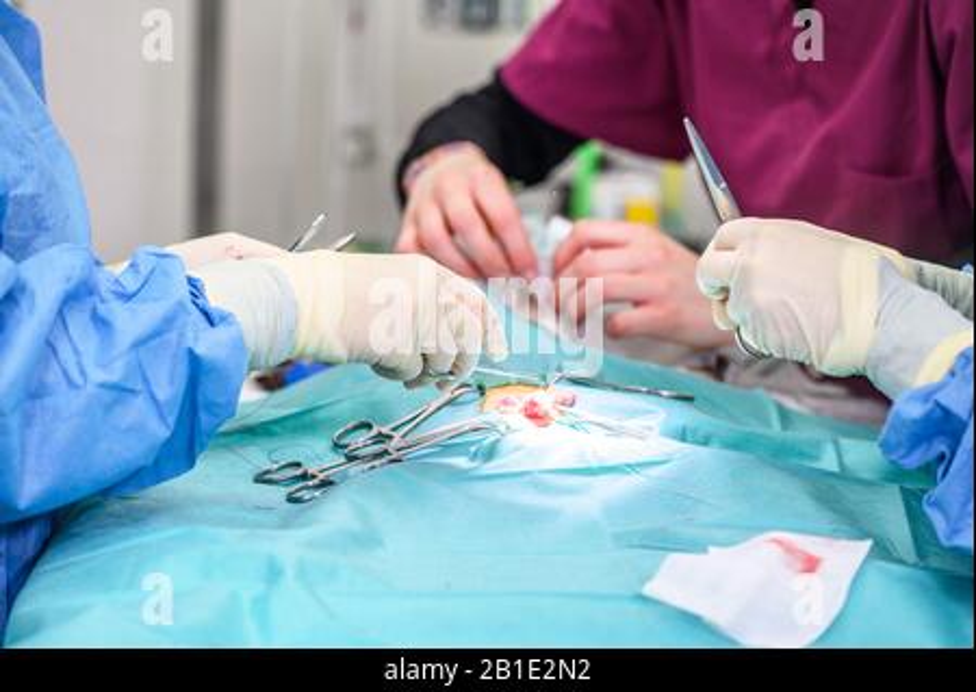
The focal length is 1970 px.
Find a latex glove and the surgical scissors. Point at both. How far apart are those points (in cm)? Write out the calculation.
Latex glove: pixel (358, 313), depth: about 124.4 cm
Surgical scissors: pixel (718, 204), depth: about 124.7 cm
Gap in the image plane: about 23.8 cm
Depth gap = 124.7 - 124.4 = 0.3 cm
Distance = sqrt(gap in the image plane^2 + depth gap^2) = sqrt(23.8^2 + 0.3^2) = 23.8 cm
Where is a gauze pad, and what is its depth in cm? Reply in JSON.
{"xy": [764, 586], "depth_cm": 109.4}
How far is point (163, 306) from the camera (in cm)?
113.8
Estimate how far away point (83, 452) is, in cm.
112.5
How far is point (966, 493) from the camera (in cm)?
108.5
